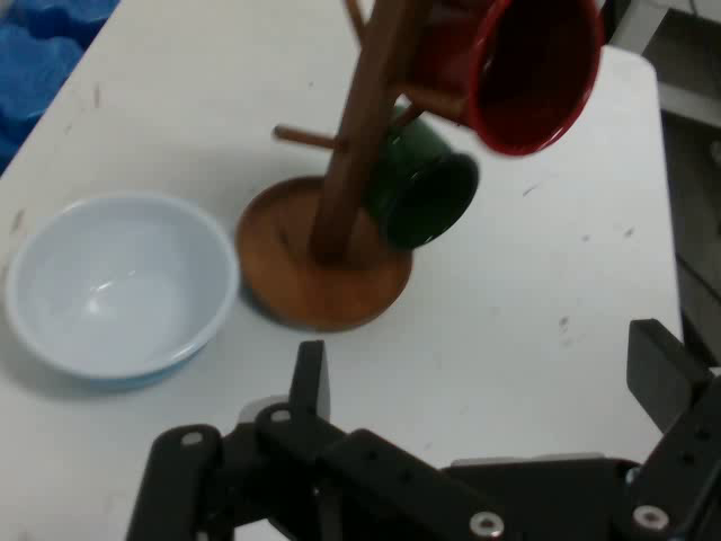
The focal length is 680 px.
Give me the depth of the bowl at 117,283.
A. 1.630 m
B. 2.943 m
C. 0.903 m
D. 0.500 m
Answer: D
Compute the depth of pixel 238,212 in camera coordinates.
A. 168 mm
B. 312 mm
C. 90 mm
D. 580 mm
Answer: D
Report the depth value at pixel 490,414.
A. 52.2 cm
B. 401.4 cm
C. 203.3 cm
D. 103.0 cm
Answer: A
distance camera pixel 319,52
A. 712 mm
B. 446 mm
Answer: A
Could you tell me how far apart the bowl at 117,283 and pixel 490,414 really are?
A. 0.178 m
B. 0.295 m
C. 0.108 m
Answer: B
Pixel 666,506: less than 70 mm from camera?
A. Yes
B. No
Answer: B
